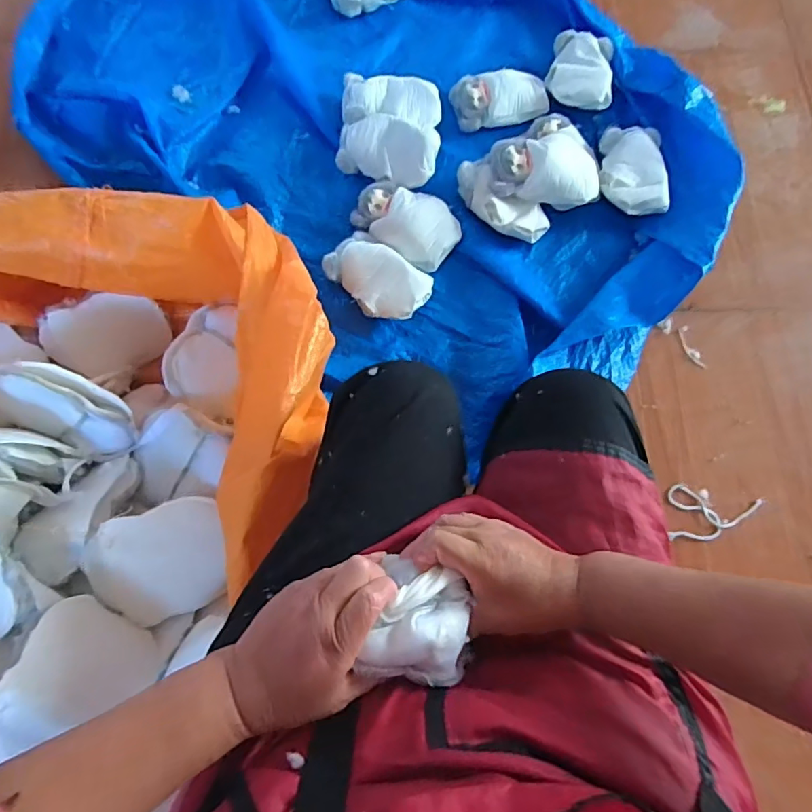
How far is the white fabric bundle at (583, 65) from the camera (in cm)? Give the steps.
Endpoints: (580, 30), (580, 109)
Actual size ≈ 15.3 cm
Size in the image = 109 - 30 = 79 px
Focal length ≈ 510 px
Depth = focal length * actual size / size in the image = 510 * 15.3 / 79 = 98.8 cm
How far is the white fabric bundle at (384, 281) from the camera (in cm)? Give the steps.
Endpoints: (325, 255), (413, 316)
Actual size ≈ 18.5 cm
Size in the image = sqrt((413 - 325)^2 + (316 - 255)^2) = 107 px
Depth = focal length * actual size / size in the image = 510 * 18.5 / 107 = 88.2 cm
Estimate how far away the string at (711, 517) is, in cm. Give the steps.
Endpoints: (665, 496), (764, 501)
Actual size ≈ 16.0 cm
Size in the image = sqrt((764 - 665)^2 + (501 - 496)^2) = 99 px
Depth = focal length * actual size / size in the image = 510 * 16.0 / 99 = 82.4 cm
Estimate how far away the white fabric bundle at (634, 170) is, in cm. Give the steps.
Endpoints: (636, 126), (636, 216)
Actual size ≈ 16.6 cm
Size in the image = 216 - 126 = 90 px
Depth = focal length * actual size / size in the image = 510 * 16.6 / 90 = 94.1 cm
